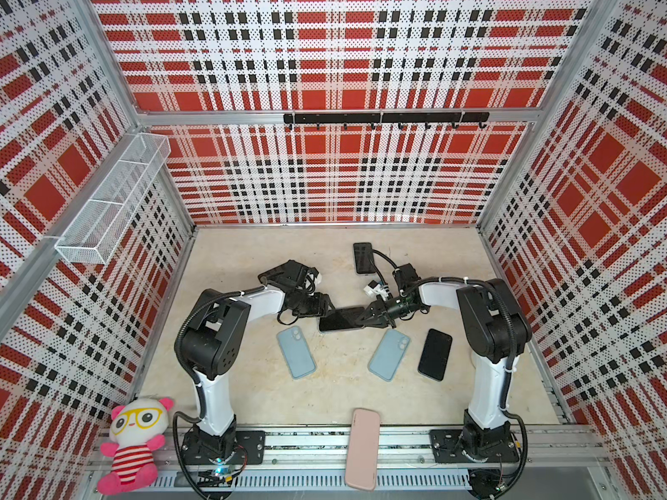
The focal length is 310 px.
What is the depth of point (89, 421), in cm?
74.0
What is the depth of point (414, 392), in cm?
83.7
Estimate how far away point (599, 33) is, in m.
0.742
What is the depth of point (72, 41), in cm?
70.7
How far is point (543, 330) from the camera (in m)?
0.943
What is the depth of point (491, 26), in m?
0.759
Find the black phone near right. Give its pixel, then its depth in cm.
(435, 355), 89.8 cm
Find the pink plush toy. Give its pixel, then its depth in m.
(137, 427), 0.719 m
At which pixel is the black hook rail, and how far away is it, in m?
(344, 118), 0.883 m
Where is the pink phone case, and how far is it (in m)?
(363, 450), 0.729 m
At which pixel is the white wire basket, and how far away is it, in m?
(93, 237), 0.694 m
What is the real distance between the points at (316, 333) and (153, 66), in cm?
86.4
